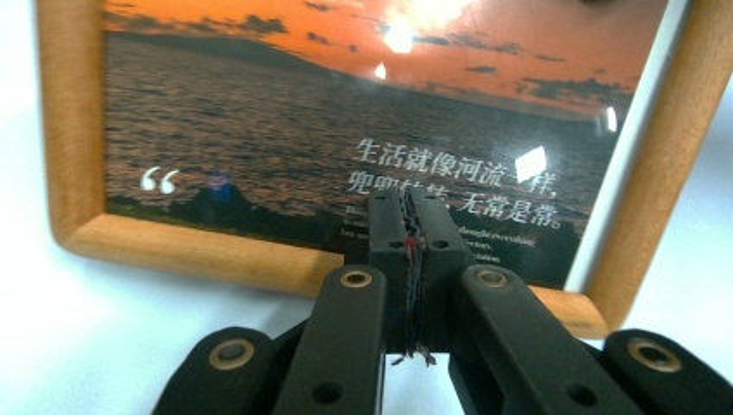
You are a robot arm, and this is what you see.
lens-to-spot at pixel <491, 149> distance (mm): 103
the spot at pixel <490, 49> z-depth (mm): 109
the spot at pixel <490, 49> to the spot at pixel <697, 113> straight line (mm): 64
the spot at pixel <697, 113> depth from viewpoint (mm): 110
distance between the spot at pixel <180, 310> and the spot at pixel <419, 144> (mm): 89
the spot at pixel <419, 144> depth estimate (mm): 102
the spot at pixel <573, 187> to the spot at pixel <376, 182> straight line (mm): 60
